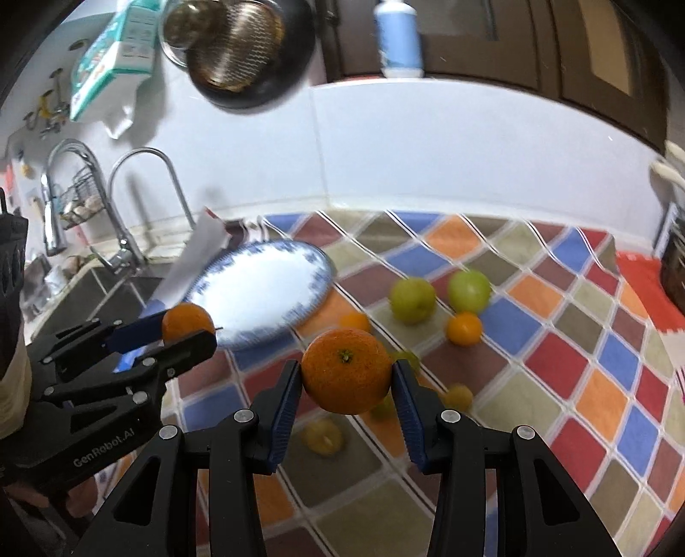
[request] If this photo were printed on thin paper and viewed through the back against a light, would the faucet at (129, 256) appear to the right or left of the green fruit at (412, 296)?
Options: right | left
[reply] right
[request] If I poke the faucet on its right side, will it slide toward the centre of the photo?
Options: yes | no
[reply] no
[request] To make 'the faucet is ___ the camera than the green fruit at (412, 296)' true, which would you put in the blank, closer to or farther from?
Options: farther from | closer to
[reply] farther from
